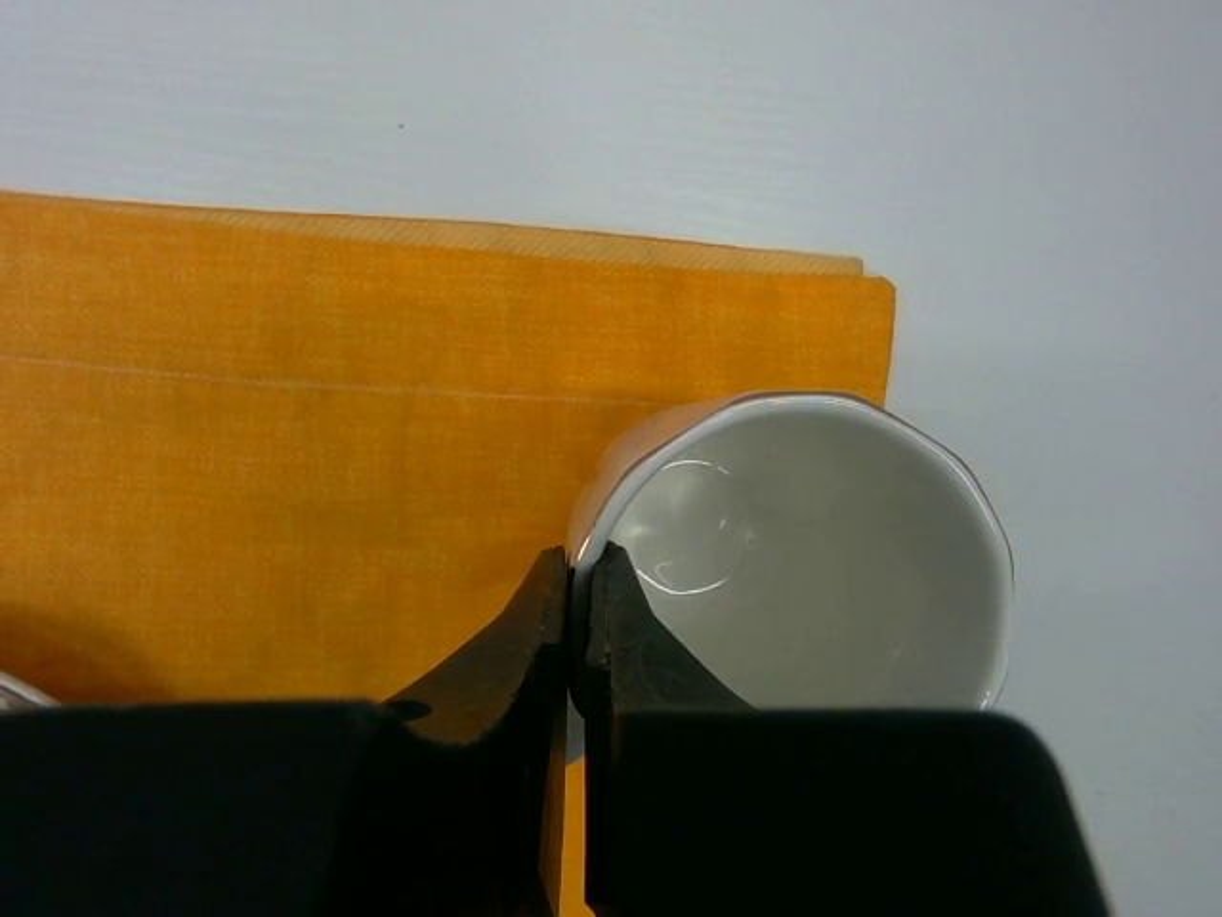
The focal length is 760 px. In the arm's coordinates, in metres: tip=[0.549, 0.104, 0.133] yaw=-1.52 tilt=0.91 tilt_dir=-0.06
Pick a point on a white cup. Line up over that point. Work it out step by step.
White cup: pixel (821, 553)
Where the gripper would land: (558, 531)
Gap right in the image ~ 0.063 m
Gap up in the image ~ -0.003 m
Image right, in the arm's axes = (cos(yaw), sin(yaw)) = (cos(-1.52), sin(-1.52)) = (0.051, -0.999)
Image up, in the arm's axes = (-sin(yaw), cos(yaw)) = (0.999, 0.051)
Move = gap right * image right + gap up * image up = 0.063 * (0.051, -0.999) + (-0.003) * (0.999, 0.051) = (0.000, -0.063) m
New position = tip + move = (0.549, 0.104) + (0.000, -0.063) = (0.549, 0.041) m
Length of the move = sqrt(0.000**2 + (-0.063)**2) = 0.063 m
Lined up before moving (within 0.02 m)? 0.063 >= 0.02, so no
